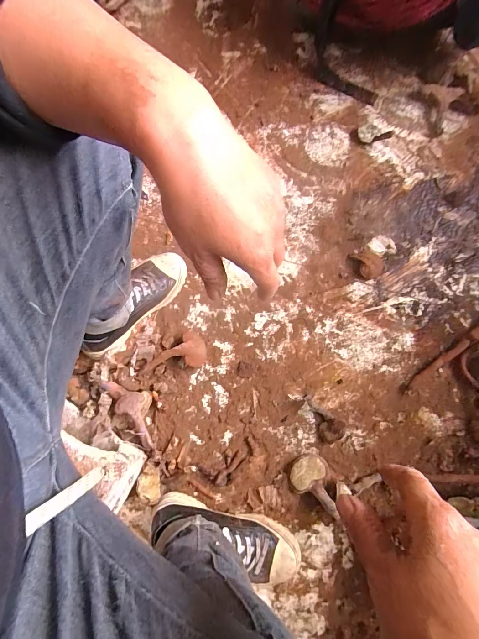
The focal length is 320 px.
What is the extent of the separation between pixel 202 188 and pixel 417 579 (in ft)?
0.703

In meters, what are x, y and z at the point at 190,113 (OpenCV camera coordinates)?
(-0.024, -0.102, 0.159)

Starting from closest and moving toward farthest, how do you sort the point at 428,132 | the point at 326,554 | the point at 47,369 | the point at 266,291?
the point at 266,291 < the point at 47,369 < the point at 326,554 < the point at 428,132

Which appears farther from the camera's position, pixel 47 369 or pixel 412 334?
pixel 412 334

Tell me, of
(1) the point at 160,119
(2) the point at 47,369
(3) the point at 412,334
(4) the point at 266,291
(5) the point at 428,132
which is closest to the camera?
(1) the point at 160,119

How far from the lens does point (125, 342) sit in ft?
1.929

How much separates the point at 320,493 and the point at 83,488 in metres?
0.362

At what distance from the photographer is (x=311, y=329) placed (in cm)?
58.5

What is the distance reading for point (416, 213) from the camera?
0.623 metres

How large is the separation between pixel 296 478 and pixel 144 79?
21.12 inches

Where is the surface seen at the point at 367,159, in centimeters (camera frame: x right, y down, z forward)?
(25.9, -32.3, 65.1)

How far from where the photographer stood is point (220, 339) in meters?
0.585

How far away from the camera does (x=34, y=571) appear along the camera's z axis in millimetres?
238

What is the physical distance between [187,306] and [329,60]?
2.091 ft

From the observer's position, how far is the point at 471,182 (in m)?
0.633

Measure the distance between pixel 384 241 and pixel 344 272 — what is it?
99 millimetres

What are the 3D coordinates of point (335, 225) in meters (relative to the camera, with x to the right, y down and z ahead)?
(0.187, -0.182, 0.624)

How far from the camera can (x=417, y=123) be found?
0.661 meters

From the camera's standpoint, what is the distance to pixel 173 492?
20.77 inches

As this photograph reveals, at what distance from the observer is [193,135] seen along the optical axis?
0.530 ft

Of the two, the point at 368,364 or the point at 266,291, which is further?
the point at 368,364

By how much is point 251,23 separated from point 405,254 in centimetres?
68.0

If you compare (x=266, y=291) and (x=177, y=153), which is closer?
(x=177, y=153)
